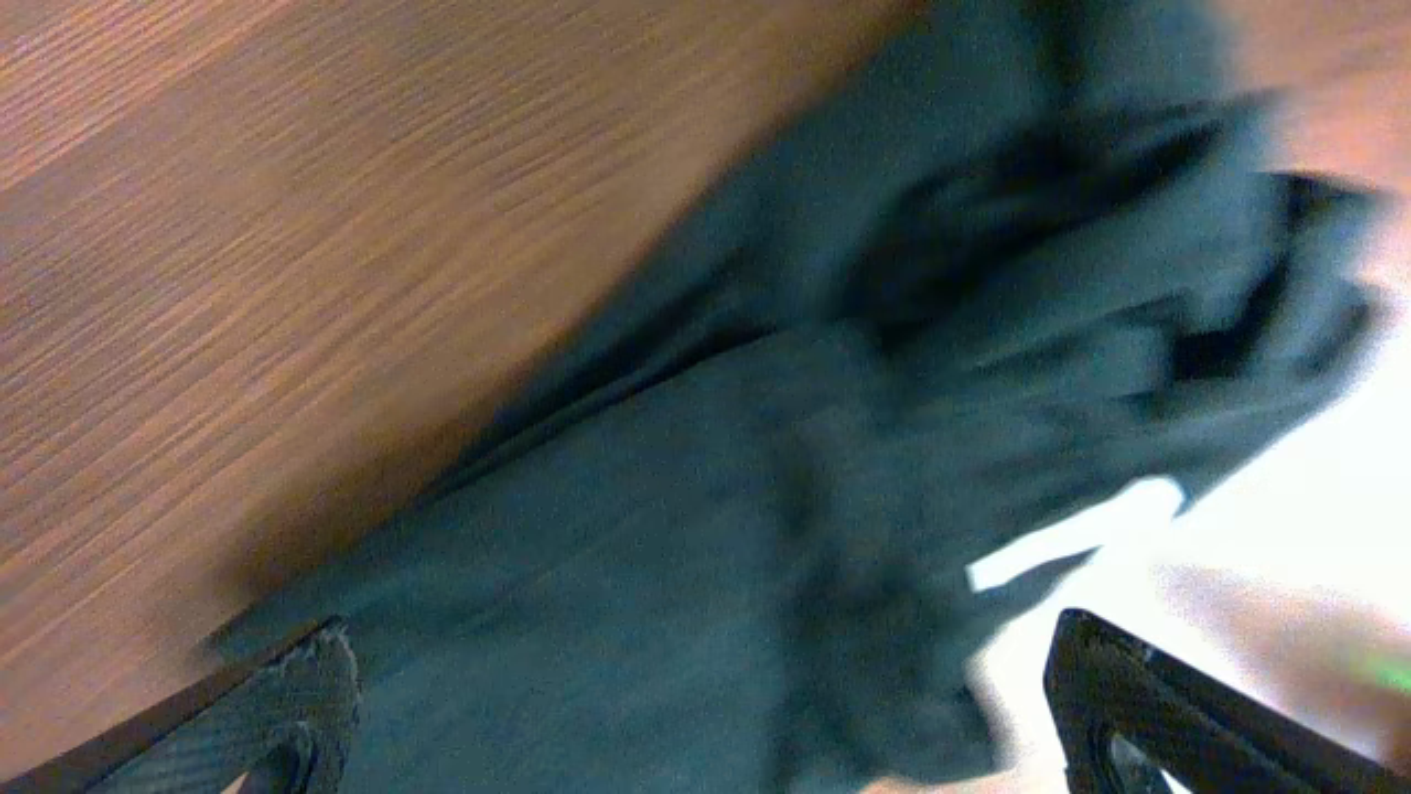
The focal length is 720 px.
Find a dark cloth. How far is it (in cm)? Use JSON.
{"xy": [997, 305], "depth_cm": 23.6}
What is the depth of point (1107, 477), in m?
0.28
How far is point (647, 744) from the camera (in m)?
0.24
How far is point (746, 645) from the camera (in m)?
0.25
